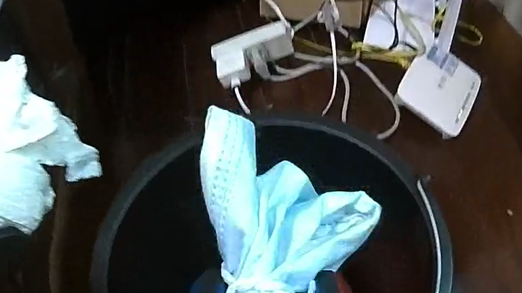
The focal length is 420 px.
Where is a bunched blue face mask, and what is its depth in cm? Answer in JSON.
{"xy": [280, 210], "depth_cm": 11.1}
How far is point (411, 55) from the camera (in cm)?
63.4
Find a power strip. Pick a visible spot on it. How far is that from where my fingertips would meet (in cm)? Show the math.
Where the fingertips would meet: pixel (269, 290), depth ≈ 12.9 cm
Power strip: pixel (250, 54), depth ≈ 65.3 cm
Ahead = object depth − fingertip depth = 65.3 − 12.9 = 52.4 cm
Right of the fingertips ≈ -2.6 cm
Down from the fingertips ≈ -23.3 cm
Straight-line distance = √(ahead² + right² + down²) = √(52.4² + (-2.6)² + (-23.3)²) = 57.4 cm
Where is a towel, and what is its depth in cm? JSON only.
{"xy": [16, 149], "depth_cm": 12.8}
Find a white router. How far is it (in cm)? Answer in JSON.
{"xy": [440, 88], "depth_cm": 58.4}
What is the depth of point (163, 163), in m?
0.311
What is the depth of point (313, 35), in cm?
70.8
